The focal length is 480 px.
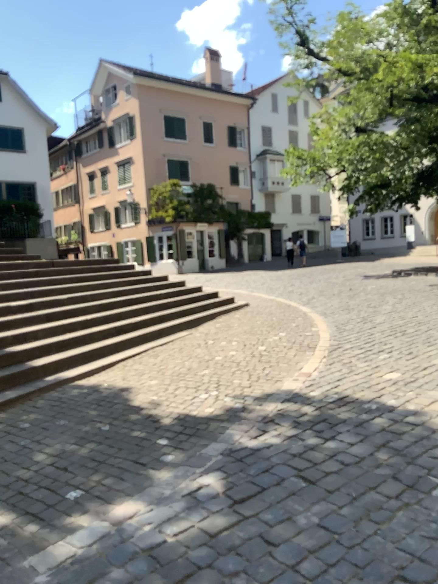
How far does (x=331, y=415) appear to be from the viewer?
407 centimetres

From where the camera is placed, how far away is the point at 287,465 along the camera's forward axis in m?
3.22

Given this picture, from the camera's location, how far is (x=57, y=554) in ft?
7.93

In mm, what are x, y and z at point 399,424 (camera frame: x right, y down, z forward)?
(1404, 1050, 3781)

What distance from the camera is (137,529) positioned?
2.61 metres

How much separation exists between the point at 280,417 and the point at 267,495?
1.28m

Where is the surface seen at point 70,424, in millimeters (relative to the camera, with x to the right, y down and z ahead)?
(-1273, 1144, 4121)

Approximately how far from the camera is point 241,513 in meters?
2.67

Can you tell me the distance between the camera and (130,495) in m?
2.97

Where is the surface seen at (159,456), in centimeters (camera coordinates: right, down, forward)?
(-44, 120, 350)

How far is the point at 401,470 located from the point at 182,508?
1391 millimetres

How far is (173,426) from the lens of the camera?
402 centimetres

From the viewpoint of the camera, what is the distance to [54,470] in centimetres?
334

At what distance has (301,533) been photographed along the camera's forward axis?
2449mm
